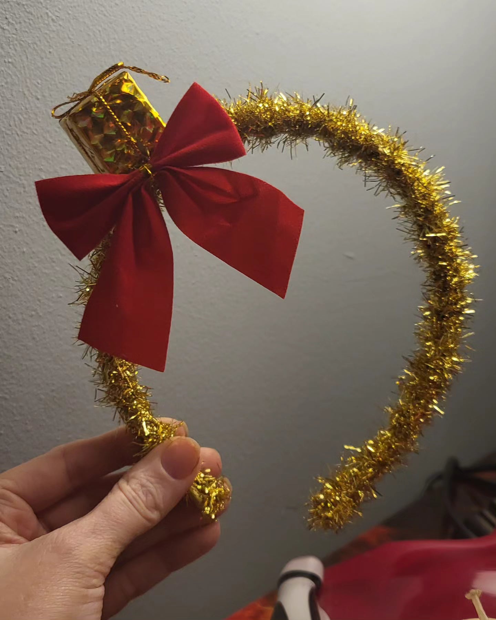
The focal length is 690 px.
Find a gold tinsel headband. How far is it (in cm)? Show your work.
Pixel: (415, 225)
Endpoints: (162, 76), (418, 433)
Span in the image = sqrt((418 - 162)**2 + (433 - 76)**2) = 439 px
Physical span ~ 17.6 cm
Distance from the camera = focal length * physical span / span in the image = 690 * 17.6 / 439 = 27.7 cm
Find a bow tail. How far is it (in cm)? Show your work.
Pixel: (133, 288)
Endpoints: (126, 359), (145, 189)
Span in the image = sqrt((145 - 126)**2 + (359 - 189)**2) = 171 px
Physical span ~ 6.2 cm
Distance from the camera = focal length * physical span / span in the image = 690 * 6.2 / 171 = 25.0 cm
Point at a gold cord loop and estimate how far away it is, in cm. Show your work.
Pixel: (99, 82)
Endpoints: (51, 110), (165, 75)
Span in the image = sqrt((165 - 51)**2 + (110 - 75)**2) = 119 px
Physical span ~ 4.3 cm
Distance from the camera = focal length * physical span / span in the image = 690 * 4.3 / 119 = 24.9 cm
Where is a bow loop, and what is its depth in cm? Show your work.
Pixel: (197, 133)
Endpoints: (151, 159), (228, 116)
Span in the image = sqrt((228 - 151)**2 + (159 - 116)**2) = 88 px
Physical span ~ 3.2 cm
Distance from the camera = focal length * physical span / span in the image = 690 * 3.2 / 88 = 25.1 cm
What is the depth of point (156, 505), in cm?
27.9
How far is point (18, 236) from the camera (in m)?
0.34
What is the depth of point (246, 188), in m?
0.26
